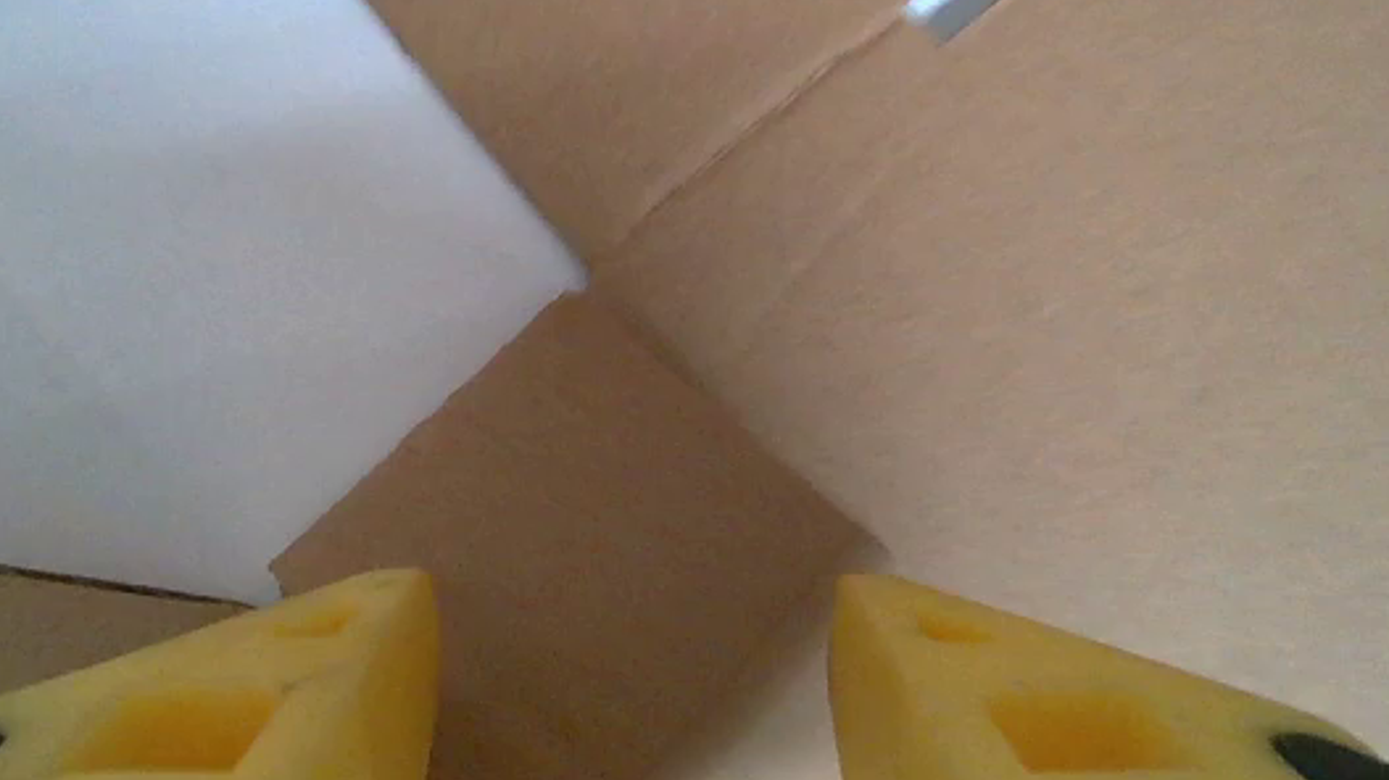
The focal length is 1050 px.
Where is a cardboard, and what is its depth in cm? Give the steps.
Position in the image: (612, 541)
Endpoints: (412, 433), (697, 718)
Apparent size = √((697 - 412)² + (718 - 433)²) = 403 px
Real size ≈ 4.2 cm
Depth = focal length × real size / apparent size = 1050 × 4.2 / 403 = 10.9 cm
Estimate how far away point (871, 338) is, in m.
0.12
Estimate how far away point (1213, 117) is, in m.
0.13
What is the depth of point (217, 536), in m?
0.12
